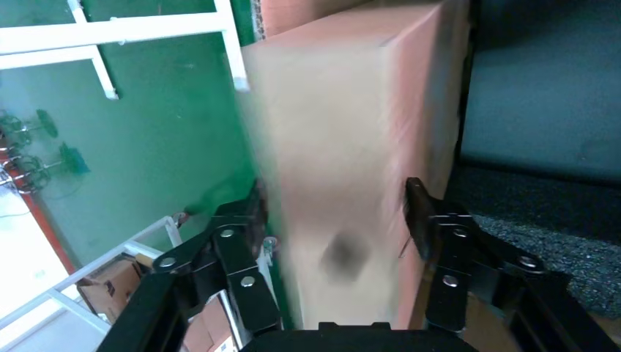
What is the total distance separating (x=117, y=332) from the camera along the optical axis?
0.08 metres

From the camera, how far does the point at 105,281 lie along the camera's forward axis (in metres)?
1.73

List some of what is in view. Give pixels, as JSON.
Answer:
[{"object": "small cardboard box", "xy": [343, 146]}]
